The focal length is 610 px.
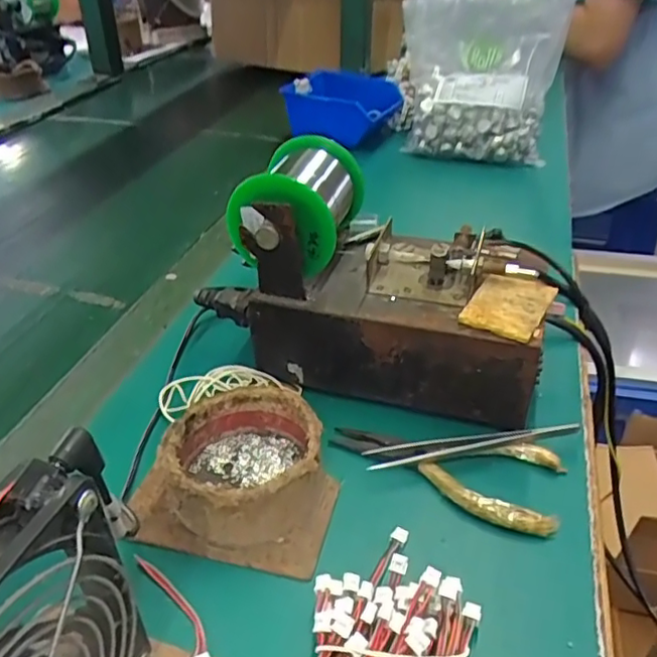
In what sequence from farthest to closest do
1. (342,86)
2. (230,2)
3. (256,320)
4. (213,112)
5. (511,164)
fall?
(213,112) → (230,2) → (342,86) → (511,164) → (256,320)

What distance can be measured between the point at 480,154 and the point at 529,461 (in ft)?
1.537

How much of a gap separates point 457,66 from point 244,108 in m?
0.519

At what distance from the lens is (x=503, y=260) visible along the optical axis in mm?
386

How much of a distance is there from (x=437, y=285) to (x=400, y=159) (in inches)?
17.21

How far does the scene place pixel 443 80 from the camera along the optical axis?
78.5 centimetres

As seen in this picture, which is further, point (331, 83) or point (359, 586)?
point (331, 83)

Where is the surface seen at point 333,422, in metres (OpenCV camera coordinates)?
(0.003, 0.065, 0.419)

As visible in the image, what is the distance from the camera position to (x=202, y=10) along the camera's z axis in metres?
1.225

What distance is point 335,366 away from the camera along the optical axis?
392 millimetres

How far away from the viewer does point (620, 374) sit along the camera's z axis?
100.0cm

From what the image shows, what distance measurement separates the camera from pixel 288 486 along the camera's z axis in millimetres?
302

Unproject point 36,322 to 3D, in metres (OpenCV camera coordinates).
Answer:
(-0.234, -0.004, 0.489)

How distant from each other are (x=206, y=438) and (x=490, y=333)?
0.177 m

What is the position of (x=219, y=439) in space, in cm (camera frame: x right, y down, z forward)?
(-6.6, 6.7, 37.1)

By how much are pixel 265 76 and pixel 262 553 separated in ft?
3.020

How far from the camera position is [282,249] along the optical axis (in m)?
0.361

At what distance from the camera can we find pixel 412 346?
0.363 metres

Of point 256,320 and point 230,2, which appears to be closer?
point 256,320

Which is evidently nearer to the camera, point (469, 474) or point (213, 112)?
point (469, 474)

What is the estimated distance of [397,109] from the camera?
81.1cm

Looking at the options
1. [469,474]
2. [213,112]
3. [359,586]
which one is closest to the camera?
[359,586]

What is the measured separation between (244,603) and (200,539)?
4.0 centimetres
